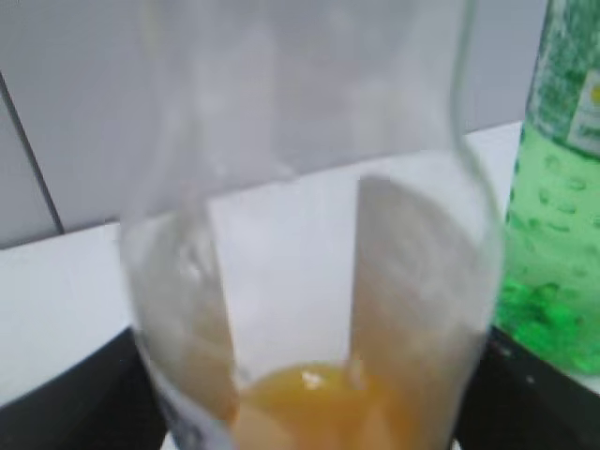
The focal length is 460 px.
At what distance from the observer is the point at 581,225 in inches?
6.30

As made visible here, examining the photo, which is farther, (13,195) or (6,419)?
(13,195)

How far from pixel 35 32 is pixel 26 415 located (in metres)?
0.22

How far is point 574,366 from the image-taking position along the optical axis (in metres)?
0.18

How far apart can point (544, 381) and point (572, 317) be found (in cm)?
11.6

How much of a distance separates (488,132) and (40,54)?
306 mm

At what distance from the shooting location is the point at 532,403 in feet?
0.25

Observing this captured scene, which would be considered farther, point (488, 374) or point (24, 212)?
point (24, 212)

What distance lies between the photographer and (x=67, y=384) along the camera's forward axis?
0.258ft

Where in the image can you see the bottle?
(309, 235)

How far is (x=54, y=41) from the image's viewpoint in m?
0.23

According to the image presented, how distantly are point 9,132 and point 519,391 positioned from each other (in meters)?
0.27

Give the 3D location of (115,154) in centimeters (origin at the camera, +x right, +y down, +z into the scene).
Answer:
(-11.1, -3.3, 27.9)

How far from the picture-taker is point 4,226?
10.96 inches

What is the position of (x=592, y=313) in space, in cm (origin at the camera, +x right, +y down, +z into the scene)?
(10.8, 3.8, 17.2)

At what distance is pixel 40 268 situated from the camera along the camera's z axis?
0.849ft

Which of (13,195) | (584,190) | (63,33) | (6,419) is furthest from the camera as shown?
(13,195)

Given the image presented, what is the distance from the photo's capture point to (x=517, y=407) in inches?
3.13
